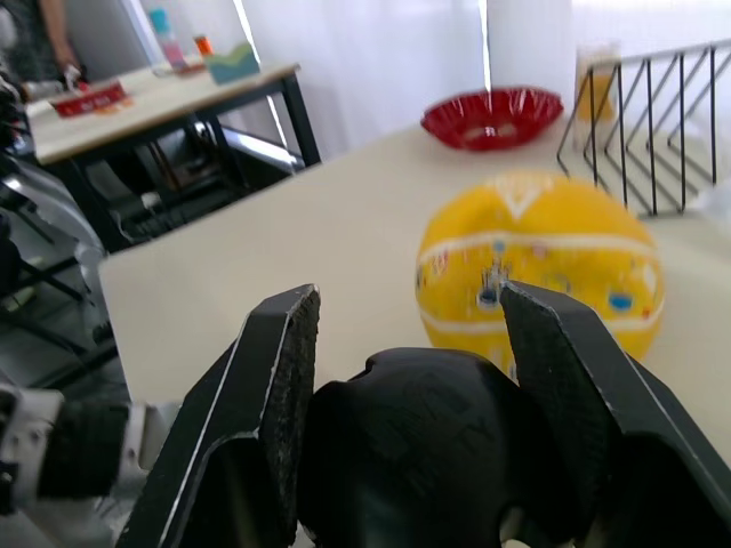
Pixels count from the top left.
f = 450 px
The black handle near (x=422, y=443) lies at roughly 67 millimeters from the camera.
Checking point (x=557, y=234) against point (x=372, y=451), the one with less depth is point (x=372, y=451).
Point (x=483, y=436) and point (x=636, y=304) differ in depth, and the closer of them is point (x=483, y=436).
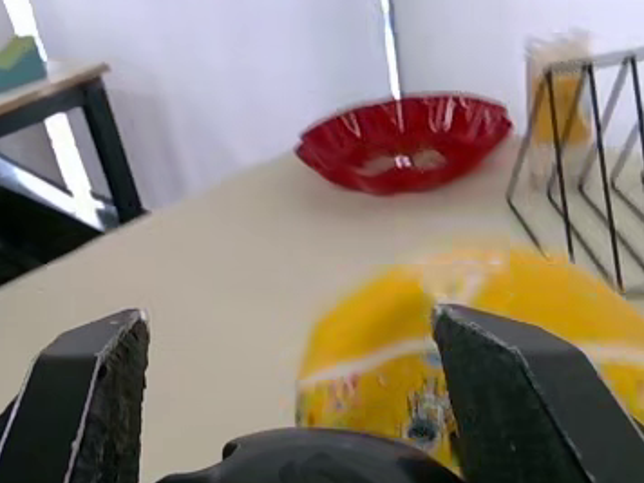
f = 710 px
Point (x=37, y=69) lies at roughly 1422 millimeters from the camera.
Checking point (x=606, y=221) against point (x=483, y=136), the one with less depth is point (x=606, y=221).
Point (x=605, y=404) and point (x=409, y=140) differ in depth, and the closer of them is point (x=605, y=404).
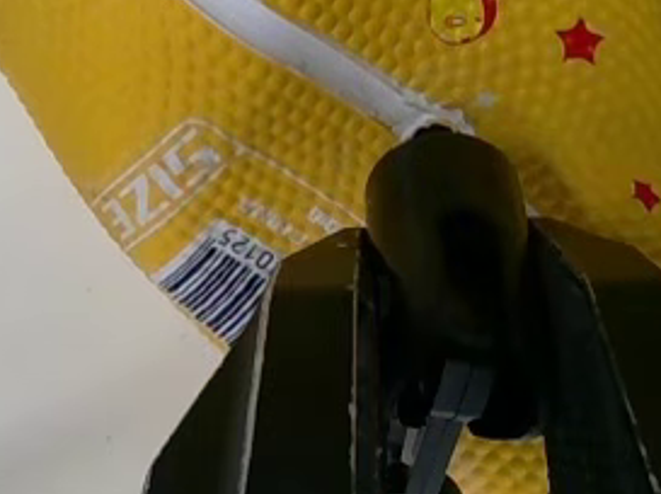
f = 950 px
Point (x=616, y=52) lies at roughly 102 millimeters from the camera.
